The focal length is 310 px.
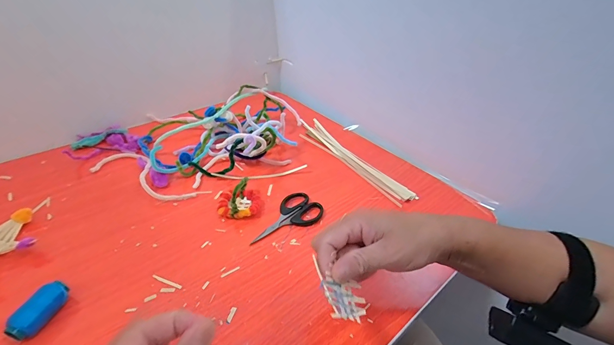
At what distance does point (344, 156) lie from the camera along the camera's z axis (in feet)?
1.862

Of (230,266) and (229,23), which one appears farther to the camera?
(229,23)

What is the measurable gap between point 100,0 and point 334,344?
2.178 feet

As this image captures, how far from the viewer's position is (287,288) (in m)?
0.359

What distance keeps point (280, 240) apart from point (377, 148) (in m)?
0.293

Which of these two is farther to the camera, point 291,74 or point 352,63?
point 291,74

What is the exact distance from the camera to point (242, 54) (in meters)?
0.731

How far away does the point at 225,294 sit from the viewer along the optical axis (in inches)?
13.85

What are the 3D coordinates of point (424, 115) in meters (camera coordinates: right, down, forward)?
(0.242, -0.117, 0.650)

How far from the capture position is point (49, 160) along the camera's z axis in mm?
526

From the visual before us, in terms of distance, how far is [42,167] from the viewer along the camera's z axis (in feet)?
1.685

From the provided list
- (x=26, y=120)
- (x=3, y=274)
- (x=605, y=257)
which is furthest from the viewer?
(x=26, y=120)

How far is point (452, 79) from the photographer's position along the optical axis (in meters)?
0.499

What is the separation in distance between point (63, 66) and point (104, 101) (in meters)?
0.080

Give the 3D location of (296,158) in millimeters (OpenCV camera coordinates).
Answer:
(-18, -25, 566)

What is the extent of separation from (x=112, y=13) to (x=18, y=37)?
148 millimetres

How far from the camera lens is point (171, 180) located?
0.505 m

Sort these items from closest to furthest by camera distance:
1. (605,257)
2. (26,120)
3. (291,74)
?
(605,257)
(26,120)
(291,74)

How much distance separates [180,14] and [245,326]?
1.978 feet

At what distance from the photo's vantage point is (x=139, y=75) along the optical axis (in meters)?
0.633

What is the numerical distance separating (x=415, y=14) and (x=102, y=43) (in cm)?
54.8

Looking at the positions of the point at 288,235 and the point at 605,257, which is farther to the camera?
the point at 288,235

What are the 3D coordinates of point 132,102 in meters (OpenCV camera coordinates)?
(-0.348, -0.141, 0.628)
